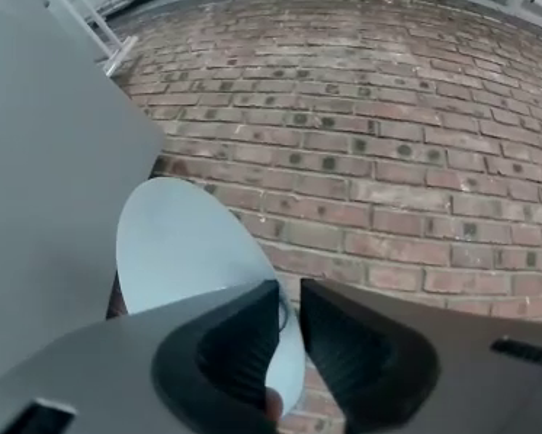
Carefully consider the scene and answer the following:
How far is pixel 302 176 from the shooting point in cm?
50.0

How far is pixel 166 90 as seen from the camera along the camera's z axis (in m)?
0.674

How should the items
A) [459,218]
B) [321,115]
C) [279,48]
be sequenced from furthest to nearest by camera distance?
1. [279,48]
2. [321,115]
3. [459,218]

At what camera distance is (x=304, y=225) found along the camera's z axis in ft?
1.564

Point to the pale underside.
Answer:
(183, 240)

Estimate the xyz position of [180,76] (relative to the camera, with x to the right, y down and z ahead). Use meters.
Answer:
(-0.345, -0.508, 0.678)

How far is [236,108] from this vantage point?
0.586 m

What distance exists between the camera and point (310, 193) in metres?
0.488

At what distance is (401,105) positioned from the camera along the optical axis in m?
0.481

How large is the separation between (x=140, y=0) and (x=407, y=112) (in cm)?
196.3

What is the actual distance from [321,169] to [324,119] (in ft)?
0.472

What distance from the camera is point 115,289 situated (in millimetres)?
533

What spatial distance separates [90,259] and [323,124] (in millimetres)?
622

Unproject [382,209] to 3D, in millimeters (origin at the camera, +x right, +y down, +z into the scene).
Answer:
(244, -10, 447)

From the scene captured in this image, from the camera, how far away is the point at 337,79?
538 millimetres

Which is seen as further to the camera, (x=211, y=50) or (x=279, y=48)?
(x=211, y=50)

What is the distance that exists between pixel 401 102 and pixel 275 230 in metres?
0.480

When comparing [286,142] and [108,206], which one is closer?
[108,206]
